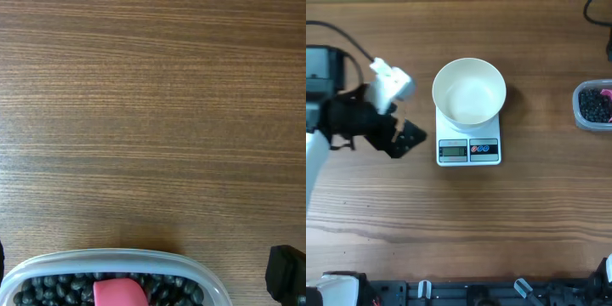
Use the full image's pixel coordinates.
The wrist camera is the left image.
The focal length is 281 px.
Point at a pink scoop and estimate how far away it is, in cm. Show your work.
Pixel: (119, 294)
Endpoints: (93, 294), (145, 294)
Span in pixels = 145 − 93 = 52 px
True span ≈ 3.6 cm
Depth = focal length × true span / span in pixels = 281 × 3.6 / 52 = 19.5 cm
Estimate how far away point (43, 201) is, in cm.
25.1
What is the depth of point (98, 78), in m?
0.25
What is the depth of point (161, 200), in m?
0.25
